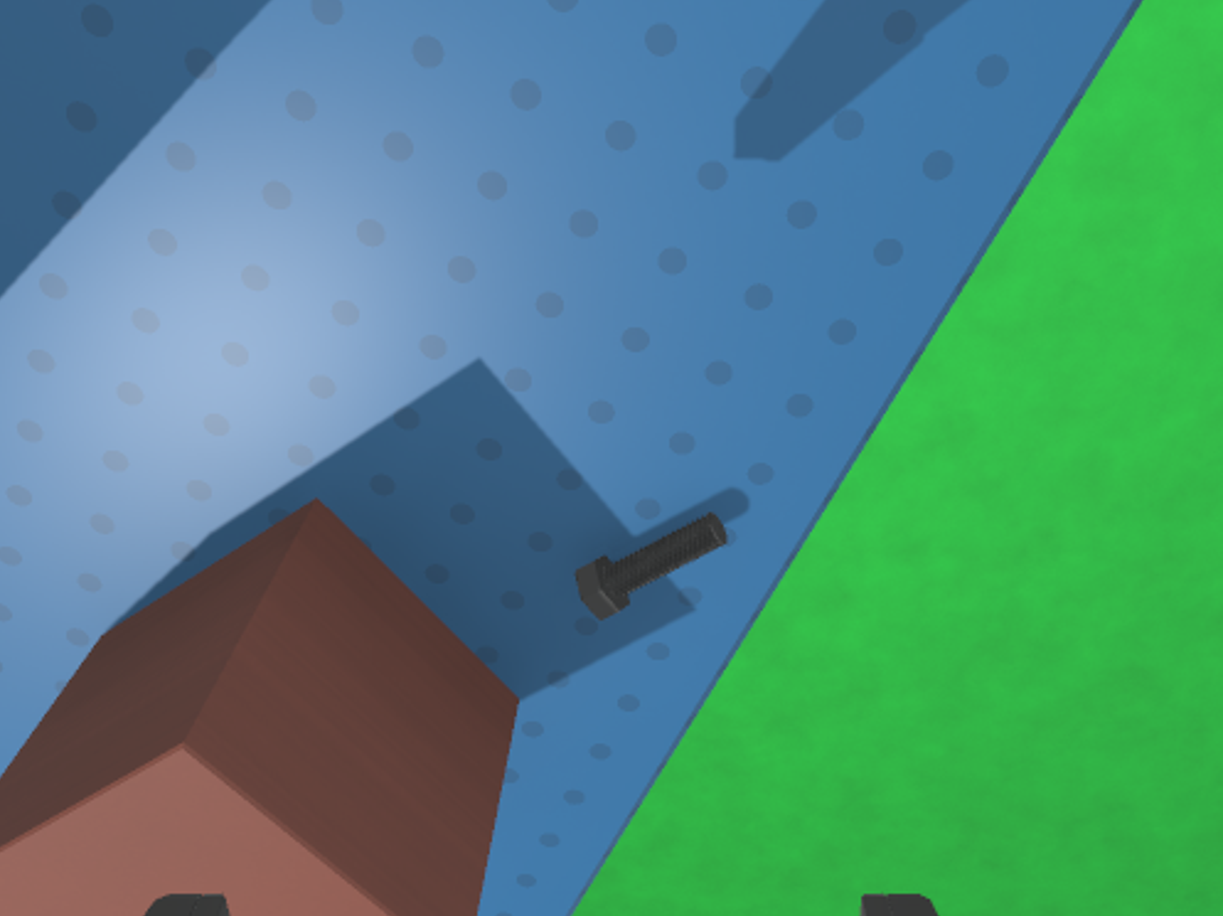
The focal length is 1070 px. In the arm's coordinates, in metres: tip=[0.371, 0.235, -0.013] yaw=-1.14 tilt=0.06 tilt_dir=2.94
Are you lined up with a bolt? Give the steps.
Bolt: pixel (645, 565)
Going straight down, the gripper lands at: (609, 432)
Error right in the picture ≈ 0.006 m
Error up in the picture ≈ -0.020 m
Picture right, in the arm's axes = (cos(yaw), sin(yaw)) = (cos(-1.14), sin(-1.14)) = (0.418, -0.909)
Picture up, in the arm's axes = (-sin(yaw), cos(yaw)) = (0.909, 0.418)
Move = error right × picture right + error up × picture up = 0.006 × (0.418, -0.909) + (-0.020) × (0.909, 0.418) = (-0.016, -0.014) m
Goal = tip + move = (0.371, 0.235) + (-0.016, -0.014) = (0.355, 0.221) m
Length of the move = √((-0.016)² + (-0.014)²) = 0.021 m
Lined up (within 0.02 m)? 0.021 ≥ 0.02, so no
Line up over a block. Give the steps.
Block: pixel (252, 781)
Going straight down, the gripper lands at: (609, 432)
Error right in the picture ≈ -0.043 m
Error up in the picture ≈ -0.022 m
Picture right, in the arm's axes = (cos(yaw), sin(yaw)) = (cos(-1.14), sin(-1.14)) = (0.418, -0.909)
Picture up, in the arm's axes = (-sin(yaw), cos(yaw)) = (0.909, 0.418)
Move = error right × picture right + error up × picture up = -0.043 × (0.418, -0.909) + (-0.022) × (0.909, 0.418) = (-0.038, 0.030) m
Goal = tip + move = (0.371, 0.235) + (-0.038, 0.030) = (0.333, 0.265) m
Length of the move = √((-0.038)² + 0.030²) = 0.048 m
Already lined up (within 0.02 m)? 0.048 ≥ 0.02, so no
